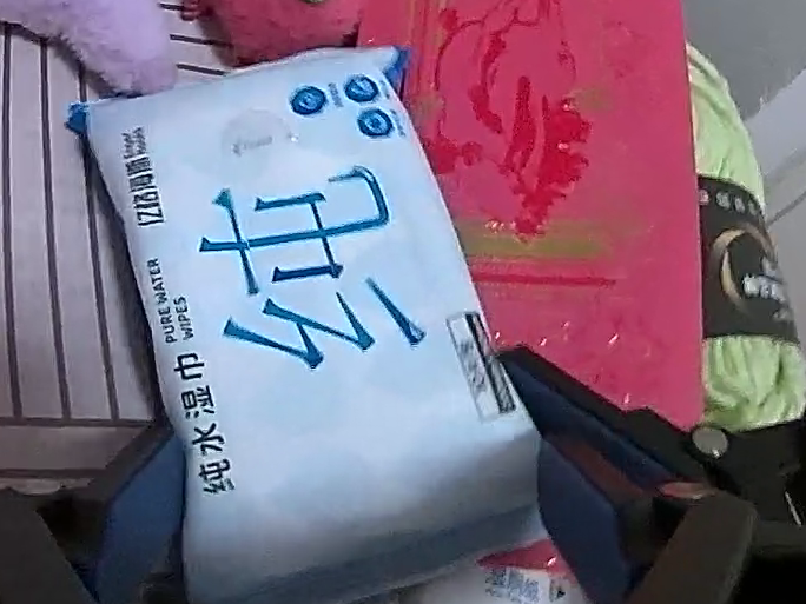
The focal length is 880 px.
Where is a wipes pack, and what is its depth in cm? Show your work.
Pixel: (310, 307)
Edge pixels: (156, 377), (477, 298)
Apparent size = √((477 - 156)² + (377 - 298)²) = 331 px
Actual size ≈ 6.1 cm
Distance = focal length · actual size / apparent size = 880 · 6.1 / 331 = 16.2 cm
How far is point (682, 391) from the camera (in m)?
0.173
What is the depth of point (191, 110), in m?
0.184
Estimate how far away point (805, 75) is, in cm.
62.2
